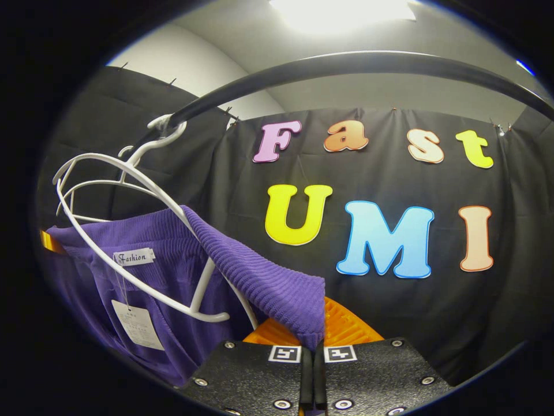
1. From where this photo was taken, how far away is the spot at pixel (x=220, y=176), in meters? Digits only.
1.092
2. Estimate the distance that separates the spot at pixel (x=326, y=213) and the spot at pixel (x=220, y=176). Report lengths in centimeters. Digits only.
71.5
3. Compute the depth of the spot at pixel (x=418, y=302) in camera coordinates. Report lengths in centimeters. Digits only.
40.5
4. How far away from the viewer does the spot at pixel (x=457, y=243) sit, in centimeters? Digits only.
39.9
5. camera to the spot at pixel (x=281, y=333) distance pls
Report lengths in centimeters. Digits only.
8.5
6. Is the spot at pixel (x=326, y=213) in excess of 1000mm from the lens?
Nope.
